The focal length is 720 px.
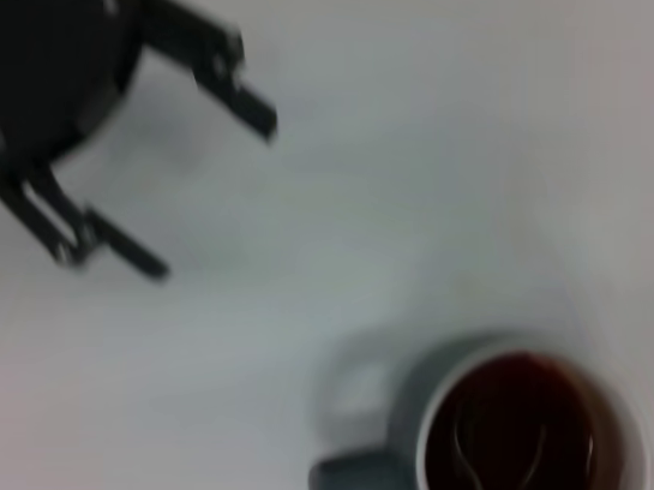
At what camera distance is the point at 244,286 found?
34.1 centimetres

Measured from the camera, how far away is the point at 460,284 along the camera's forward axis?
33.9 centimetres

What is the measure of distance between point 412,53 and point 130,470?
0.774ft

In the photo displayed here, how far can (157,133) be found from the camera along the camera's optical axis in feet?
1.161

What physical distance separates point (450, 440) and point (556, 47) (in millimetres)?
195

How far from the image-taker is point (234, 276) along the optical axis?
34.2 cm

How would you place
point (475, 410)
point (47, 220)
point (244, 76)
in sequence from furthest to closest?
point (244, 76) → point (475, 410) → point (47, 220)

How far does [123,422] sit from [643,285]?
0.811 ft

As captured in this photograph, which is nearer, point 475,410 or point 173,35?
point 173,35

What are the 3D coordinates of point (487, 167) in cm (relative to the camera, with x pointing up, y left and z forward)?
(3.7, -7.7, 34.8)

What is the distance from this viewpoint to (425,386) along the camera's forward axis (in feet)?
1.081

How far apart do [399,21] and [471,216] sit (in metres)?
0.104

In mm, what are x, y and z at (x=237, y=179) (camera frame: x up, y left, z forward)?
(31, 43, 349)

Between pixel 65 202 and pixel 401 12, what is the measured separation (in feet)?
0.627

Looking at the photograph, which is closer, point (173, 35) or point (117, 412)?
point (173, 35)

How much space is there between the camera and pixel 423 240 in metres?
0.343

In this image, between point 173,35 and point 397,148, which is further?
point 397,148

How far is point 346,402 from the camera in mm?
331

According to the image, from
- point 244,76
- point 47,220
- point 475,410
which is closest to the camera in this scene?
point 47,220

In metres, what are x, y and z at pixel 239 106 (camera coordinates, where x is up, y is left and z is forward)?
(0.053, 0.033, 0.277)

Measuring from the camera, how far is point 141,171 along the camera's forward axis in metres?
0.351

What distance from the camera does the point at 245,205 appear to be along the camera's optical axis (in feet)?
1.139

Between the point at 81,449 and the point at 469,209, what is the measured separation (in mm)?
209
